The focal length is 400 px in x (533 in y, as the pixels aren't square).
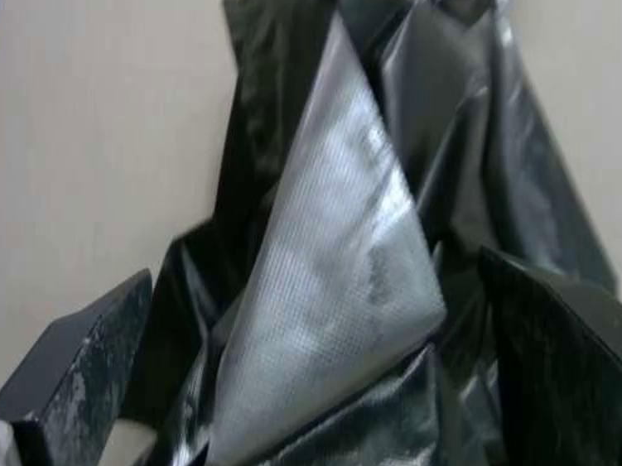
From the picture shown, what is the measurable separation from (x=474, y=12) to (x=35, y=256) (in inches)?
20.11

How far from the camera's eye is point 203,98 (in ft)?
1.215

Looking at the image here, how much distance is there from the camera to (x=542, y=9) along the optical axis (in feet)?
0.873

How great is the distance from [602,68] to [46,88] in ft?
1.778

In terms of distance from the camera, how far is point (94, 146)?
430mm

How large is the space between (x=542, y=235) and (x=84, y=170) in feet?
1.444

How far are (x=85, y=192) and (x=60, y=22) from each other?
0.159m

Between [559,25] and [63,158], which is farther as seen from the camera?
[63,158]

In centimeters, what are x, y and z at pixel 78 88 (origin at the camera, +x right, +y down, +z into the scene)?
(-26.6, -12.4, 44.1)

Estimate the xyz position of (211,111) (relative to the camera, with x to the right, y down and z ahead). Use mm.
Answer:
(-92, -84, 367)

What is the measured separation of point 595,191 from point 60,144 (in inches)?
20.20

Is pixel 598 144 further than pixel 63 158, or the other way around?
pixel 63 158

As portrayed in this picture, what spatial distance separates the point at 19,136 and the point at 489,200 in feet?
1.772

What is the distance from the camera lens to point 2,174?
1.647 ft

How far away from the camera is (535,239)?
233mm

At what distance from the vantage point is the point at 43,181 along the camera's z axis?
0.467 meters

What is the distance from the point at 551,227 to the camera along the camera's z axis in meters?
0.233

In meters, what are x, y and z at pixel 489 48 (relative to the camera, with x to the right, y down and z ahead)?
(0.109, -0.085, 0.253)

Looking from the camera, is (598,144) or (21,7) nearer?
(598,144)

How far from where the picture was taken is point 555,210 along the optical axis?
0.770ft

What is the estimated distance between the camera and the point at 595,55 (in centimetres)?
25.4
